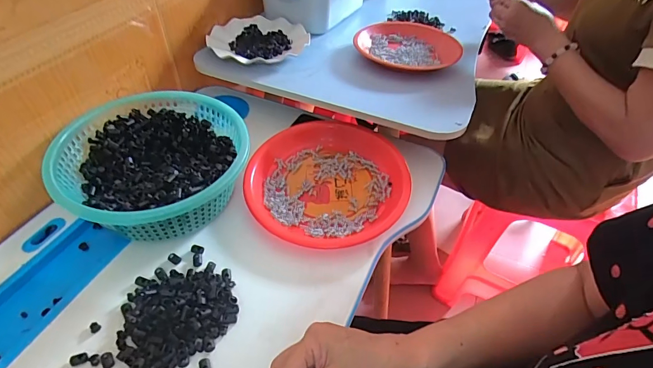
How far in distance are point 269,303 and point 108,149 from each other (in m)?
0.322

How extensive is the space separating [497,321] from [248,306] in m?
0.261

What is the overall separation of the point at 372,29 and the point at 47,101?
581 millimetres

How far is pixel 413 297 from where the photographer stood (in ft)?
3.824

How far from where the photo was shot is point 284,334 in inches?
16.67

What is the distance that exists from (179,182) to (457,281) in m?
0.872

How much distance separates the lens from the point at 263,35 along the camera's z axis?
0.813m

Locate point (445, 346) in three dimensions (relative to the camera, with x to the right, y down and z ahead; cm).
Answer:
(9.7, 13.2, 31.6)

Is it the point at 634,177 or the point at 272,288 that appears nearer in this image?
the point at 272,288

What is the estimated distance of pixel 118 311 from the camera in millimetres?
435

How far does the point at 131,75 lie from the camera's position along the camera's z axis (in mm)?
625

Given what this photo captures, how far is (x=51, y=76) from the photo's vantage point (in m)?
0.520

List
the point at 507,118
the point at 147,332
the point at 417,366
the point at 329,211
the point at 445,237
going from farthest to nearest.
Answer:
the point at 445,237, the point at 507,118, the point at 329,211, the point at 147,332, the point at 417,366

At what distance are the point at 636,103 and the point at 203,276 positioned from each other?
660 millimetres

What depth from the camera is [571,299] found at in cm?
34.8

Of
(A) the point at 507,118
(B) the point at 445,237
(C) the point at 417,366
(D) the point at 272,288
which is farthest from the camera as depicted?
(B) the point at 445,237

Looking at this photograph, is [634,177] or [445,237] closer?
[634,177]

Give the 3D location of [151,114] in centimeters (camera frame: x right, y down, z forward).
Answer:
(-27.0, -10.7, 59.6)

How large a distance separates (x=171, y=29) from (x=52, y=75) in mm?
228

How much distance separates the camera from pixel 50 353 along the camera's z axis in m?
0.405

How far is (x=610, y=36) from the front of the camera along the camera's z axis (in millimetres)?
640

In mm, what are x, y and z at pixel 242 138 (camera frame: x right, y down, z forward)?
(-116, -64, 536)

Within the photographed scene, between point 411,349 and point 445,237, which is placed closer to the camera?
point 411,349
